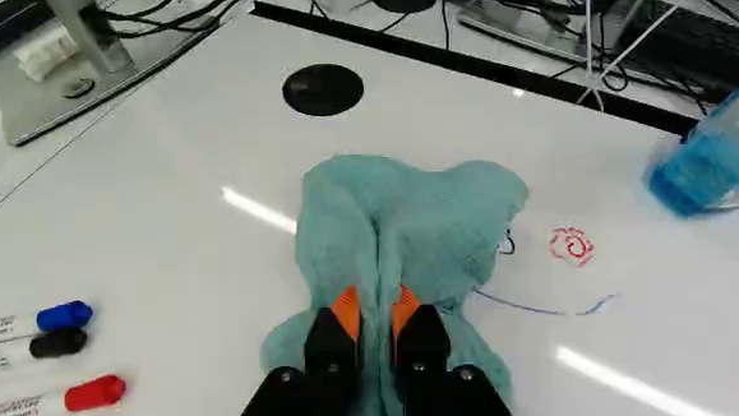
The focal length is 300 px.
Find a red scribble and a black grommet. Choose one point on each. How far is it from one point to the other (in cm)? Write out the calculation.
Red scribble: pixel (572, 245), depth ~ 24.7 cm
Black grommet: pixel (323, 91), depth ~ 33.5 cm
Difference in the image plane ~ 27.6 cm
Depth difference = 33.5 - 24.7 = 8.8 cm
Total distance = sqrt(difference in the image plane**2 + depth difference**2) = sqrt(27.6**2 + 8.8**2) = 29.0 cm
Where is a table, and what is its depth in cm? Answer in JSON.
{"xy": [194, 271], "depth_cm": 23.5}
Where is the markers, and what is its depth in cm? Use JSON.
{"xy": [35, 410], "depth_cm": 17.4}
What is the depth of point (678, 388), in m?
0.196
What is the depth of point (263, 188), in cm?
27.3
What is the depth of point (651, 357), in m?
0.205
